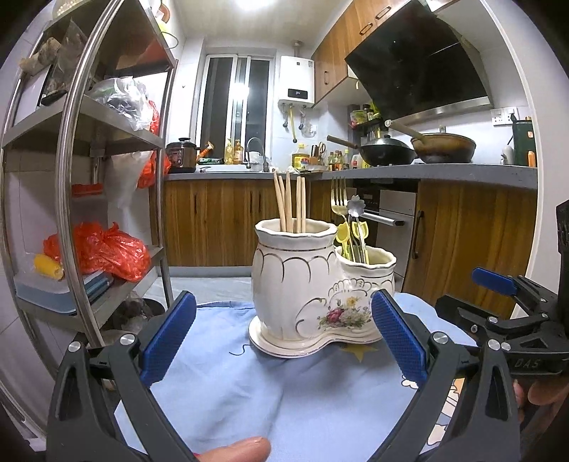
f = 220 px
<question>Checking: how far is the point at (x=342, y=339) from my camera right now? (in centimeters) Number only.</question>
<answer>22.8</answer>
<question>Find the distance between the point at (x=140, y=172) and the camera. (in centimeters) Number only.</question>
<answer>79.3</answer>
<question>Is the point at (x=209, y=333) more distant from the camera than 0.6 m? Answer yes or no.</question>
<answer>no</answer>
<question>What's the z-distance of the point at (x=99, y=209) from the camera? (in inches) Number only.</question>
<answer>23.2</answer>
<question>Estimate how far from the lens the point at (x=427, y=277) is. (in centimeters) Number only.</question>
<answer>53.6</answer>
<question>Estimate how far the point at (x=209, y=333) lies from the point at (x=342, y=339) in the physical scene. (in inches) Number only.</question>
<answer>6.4</answer>
